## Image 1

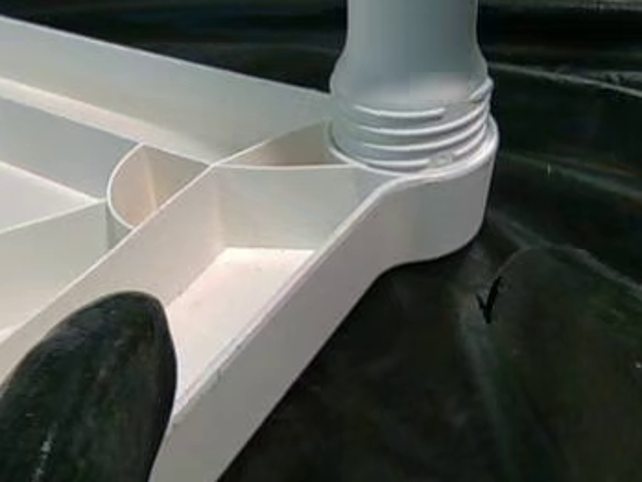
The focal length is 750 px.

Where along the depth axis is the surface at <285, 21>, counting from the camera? about 0.347 m
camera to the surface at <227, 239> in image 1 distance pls about 0.231 m
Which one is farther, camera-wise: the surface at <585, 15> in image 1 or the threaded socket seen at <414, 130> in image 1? the surface at <585, 15> in image 1
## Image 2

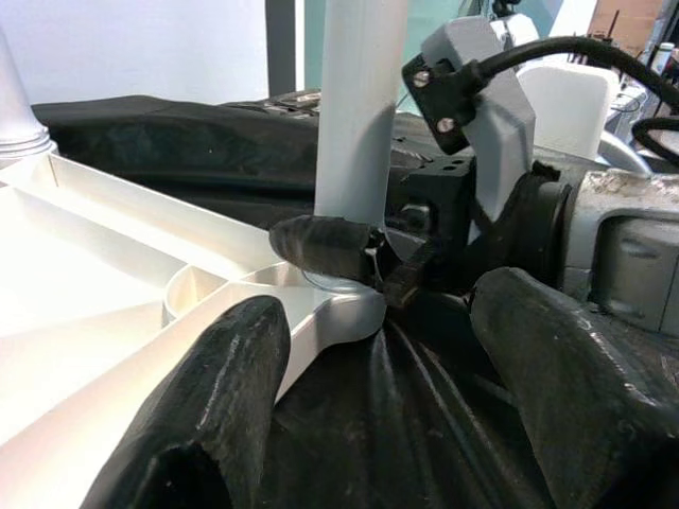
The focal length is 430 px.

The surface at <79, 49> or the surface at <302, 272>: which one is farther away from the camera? the surface at <79, 49>
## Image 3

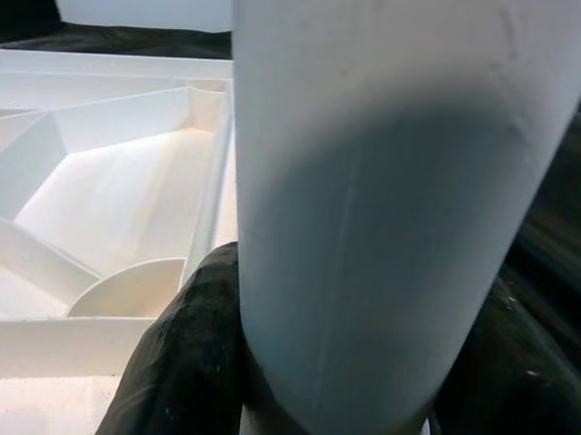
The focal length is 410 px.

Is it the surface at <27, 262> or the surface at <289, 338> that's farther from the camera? the surface at <27, 262>
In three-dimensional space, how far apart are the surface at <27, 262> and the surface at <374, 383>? about 0.224 m
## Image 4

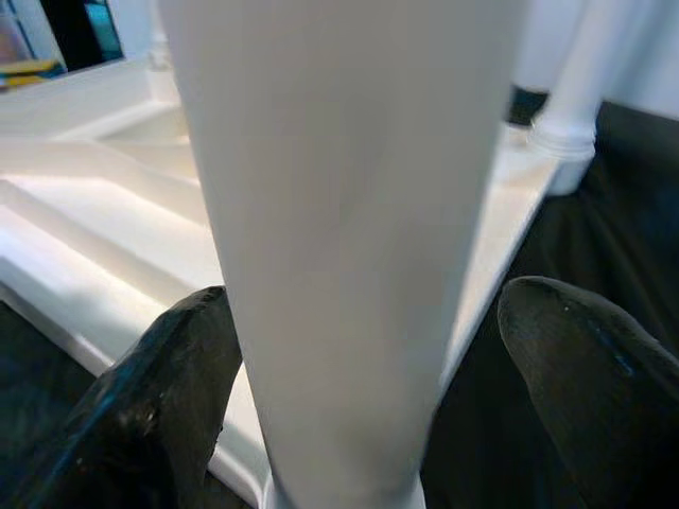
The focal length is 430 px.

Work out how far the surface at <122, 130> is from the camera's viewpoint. about 0.383 m
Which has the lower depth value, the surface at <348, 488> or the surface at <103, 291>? the surface at <348, 488>
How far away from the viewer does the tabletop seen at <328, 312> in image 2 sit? about 0.207 m
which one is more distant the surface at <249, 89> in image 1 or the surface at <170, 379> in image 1 the surface at <249, 89> in image 1
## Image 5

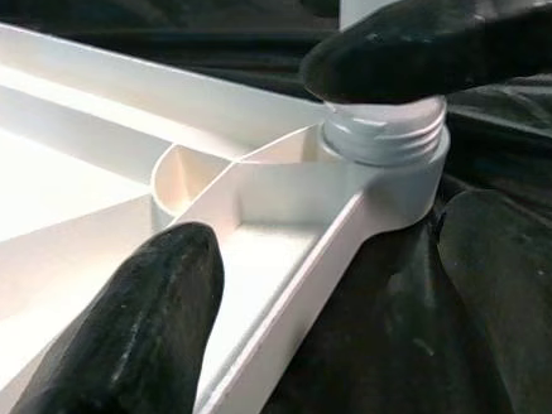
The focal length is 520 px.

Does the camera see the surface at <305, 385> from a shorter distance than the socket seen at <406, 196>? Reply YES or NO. YES
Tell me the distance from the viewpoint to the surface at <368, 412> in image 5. about 0.166 m
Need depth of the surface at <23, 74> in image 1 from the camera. about 0.312 m
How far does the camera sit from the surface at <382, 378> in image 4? about 0.060 m
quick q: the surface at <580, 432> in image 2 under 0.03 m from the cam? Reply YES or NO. NO
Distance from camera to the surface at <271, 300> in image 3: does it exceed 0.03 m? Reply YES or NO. YES
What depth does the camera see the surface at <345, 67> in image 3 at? about 0.048 m
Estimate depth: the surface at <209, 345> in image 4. about 0.072 m
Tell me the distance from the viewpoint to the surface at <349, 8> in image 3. about 0.045 m
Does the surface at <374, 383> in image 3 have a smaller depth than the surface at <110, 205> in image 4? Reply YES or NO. YES
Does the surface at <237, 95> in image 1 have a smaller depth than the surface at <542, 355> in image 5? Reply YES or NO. NO
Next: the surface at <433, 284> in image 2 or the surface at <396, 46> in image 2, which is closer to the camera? the surface at <396, 46> in image 2
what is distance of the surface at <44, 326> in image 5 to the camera about 0.177 m
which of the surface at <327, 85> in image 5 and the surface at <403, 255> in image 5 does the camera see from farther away the surface at <403, 255> in image 5
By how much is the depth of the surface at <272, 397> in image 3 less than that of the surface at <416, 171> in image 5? 0.132 m
